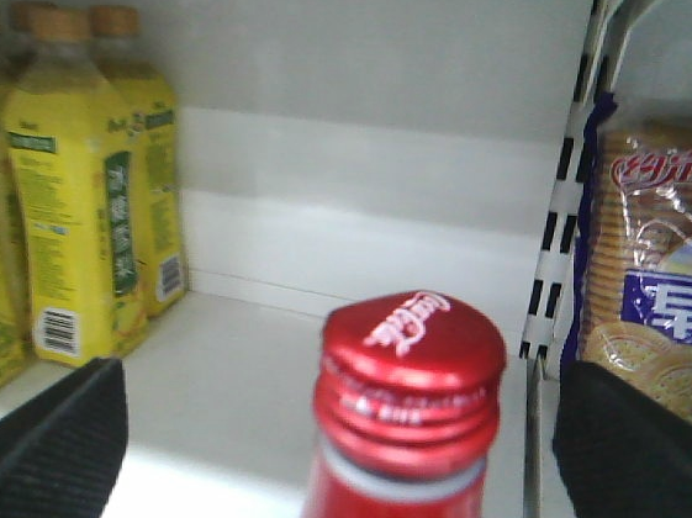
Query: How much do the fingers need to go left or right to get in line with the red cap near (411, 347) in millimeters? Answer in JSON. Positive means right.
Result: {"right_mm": 9}
